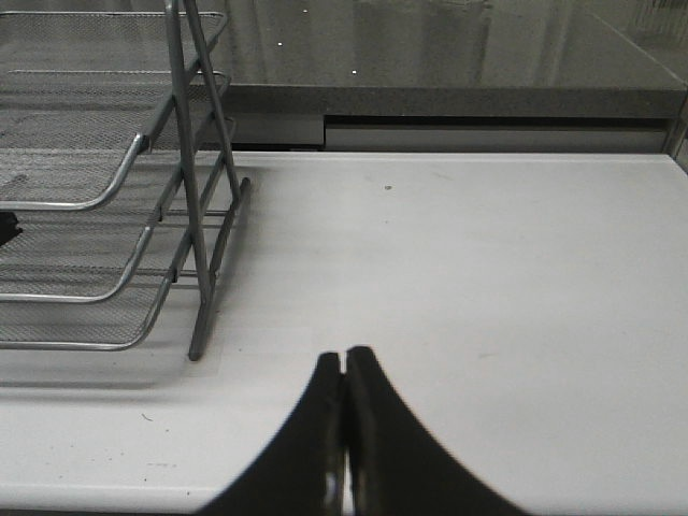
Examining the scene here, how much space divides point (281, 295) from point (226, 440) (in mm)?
152

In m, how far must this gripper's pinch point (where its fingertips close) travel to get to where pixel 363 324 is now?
0.36

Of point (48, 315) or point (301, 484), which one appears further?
point (48, 315)

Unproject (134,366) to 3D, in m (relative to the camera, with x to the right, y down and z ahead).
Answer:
(-0.168, 0.098, 0.435)

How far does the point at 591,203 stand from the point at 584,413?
302 mm

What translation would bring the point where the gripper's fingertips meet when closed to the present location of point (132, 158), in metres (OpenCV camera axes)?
(-0.136, -0.088, 0.224)

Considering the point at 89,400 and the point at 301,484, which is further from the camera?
the point at 89,400

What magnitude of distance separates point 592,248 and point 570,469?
0.26 m

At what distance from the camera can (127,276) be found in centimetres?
35.6

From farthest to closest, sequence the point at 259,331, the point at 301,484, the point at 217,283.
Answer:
the point at 217,283 → the point at 259,331 → the point at 301,484

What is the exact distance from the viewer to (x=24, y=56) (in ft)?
1.86

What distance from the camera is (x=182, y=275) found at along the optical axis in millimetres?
497

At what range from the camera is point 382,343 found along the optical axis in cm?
45.5

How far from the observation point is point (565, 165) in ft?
2.27

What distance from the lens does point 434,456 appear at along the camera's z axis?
73 millimetres

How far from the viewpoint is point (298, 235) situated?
22.59 inches

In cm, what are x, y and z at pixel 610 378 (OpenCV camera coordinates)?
(21.5, 10.6, 42.5)

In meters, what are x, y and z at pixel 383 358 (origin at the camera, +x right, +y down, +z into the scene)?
(0.036, 0.094, 0.443)

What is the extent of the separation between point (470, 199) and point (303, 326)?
0.906 feet

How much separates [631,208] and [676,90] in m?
0.17

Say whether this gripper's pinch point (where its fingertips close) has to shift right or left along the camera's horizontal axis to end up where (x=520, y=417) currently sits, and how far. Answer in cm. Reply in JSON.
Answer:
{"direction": "right", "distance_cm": 13.1}

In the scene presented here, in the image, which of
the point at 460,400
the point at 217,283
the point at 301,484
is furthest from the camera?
the point at 217,283

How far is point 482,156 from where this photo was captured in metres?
0.71

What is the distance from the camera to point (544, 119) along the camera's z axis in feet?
2.25

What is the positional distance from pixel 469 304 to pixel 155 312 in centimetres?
27.4

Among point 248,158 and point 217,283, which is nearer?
point 217,283

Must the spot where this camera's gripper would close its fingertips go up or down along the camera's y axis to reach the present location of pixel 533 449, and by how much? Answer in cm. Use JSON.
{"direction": "down", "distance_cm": 11.3}
